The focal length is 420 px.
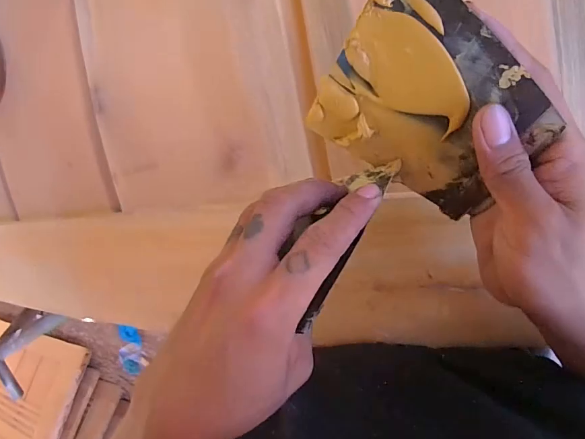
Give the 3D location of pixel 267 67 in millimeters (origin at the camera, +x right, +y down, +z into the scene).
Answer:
(-20, -107, 280)

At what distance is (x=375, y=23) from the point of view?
160mm

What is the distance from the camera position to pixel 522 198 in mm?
148

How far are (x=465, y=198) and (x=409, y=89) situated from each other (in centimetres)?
6.4

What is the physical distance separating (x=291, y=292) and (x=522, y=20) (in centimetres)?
21.4

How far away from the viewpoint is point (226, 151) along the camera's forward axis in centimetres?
32.2

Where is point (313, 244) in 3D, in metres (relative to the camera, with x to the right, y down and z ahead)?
(0.009, 0.010, 0.177)

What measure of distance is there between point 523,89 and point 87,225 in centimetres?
42.8

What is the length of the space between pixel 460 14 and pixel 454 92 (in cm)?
3.6

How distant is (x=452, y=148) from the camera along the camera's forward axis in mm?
184

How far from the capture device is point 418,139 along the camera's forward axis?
0.19 metres

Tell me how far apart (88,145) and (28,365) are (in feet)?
7.83

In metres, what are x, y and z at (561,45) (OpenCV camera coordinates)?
(0.167, -0.112, 0.205)

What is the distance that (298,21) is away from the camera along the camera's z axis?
0.857 feet

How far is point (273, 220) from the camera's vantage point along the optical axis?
18.8 cm

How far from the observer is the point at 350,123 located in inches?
8.08

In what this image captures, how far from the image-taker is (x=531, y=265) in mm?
149
